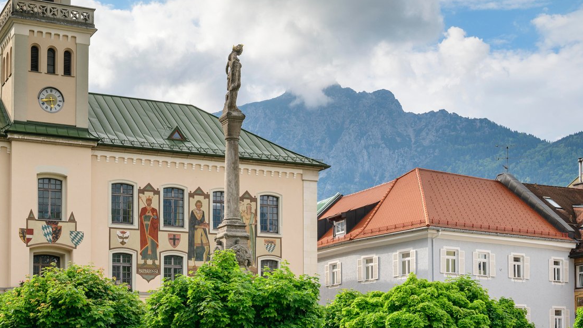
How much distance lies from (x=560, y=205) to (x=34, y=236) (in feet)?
110

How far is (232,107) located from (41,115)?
17.5 m

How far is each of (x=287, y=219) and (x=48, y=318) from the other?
25358 mm

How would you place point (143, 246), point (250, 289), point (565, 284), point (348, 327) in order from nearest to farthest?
1. point (250, 289)
2. point (348, 327)
3. point (143, 246)
4. point (565, 284)

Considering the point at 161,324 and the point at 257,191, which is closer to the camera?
the point at 161,324

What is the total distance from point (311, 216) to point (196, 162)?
607 cm

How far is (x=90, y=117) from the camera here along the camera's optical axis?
4622 centimetres

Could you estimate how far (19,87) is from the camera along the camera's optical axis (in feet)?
141

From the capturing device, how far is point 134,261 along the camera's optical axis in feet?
144

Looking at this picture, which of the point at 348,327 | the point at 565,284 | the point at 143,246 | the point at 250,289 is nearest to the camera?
the point at 250,289

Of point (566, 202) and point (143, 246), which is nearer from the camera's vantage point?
point (143, 246)

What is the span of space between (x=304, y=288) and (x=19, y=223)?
871 inches

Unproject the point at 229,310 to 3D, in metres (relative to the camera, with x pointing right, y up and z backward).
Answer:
(-1.28, -3.02, -21.48)

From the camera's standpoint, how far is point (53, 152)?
42.9m

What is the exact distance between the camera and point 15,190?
1641 inches

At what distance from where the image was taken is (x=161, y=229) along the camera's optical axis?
44.8 meters

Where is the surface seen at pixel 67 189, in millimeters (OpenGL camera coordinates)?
(-9249, -1064, -42791)

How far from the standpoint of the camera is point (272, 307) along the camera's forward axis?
853 inches

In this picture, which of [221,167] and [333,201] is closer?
[221,167]

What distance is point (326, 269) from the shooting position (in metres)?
59.8

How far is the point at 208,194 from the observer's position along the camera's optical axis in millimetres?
46251

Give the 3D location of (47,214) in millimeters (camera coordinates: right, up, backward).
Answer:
(-9978, -2047, -42443)

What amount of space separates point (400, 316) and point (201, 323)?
5597 mm
